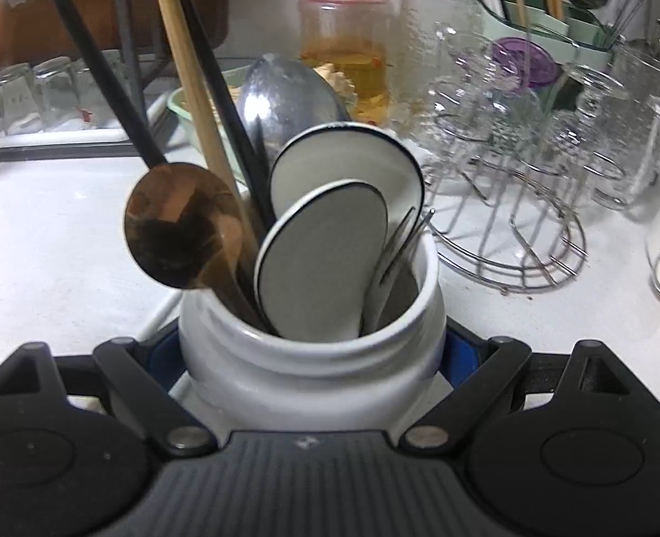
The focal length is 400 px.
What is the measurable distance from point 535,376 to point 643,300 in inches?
10.98

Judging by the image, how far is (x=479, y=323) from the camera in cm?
24.8

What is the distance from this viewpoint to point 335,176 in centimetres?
9.2

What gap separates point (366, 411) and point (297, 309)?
0.029 metres

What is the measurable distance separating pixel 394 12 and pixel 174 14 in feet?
1.100

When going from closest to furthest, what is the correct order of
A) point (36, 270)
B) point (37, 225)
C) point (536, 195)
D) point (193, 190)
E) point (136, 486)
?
point (136, 486) → point (193, 190) → point (36, 270) → point (37, 225) → point (536, 195)

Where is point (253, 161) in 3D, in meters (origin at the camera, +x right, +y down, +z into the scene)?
(-0.018, -0.025, 0.092)

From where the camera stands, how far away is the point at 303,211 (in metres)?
0.084

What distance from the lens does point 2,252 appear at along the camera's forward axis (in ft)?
0.841

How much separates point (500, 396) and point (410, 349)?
0.025m

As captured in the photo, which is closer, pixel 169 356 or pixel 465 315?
pixel 169 356

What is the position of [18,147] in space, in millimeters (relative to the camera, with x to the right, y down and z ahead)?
(-348, -125, 340)

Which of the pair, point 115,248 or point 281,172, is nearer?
point 281,172

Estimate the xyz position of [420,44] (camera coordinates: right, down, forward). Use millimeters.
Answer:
(90, -211, 338)

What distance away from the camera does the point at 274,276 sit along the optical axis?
0.289 ft

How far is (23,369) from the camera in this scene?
68 mm

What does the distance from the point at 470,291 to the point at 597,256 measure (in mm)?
141

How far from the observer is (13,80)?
33.2cm

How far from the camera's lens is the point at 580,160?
27.2cm

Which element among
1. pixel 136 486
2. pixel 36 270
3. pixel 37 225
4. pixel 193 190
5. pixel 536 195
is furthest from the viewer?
pixel 536 195

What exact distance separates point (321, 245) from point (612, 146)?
1.019 feet

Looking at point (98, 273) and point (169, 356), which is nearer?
point (169, 356)

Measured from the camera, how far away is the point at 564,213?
32.0 centimetres
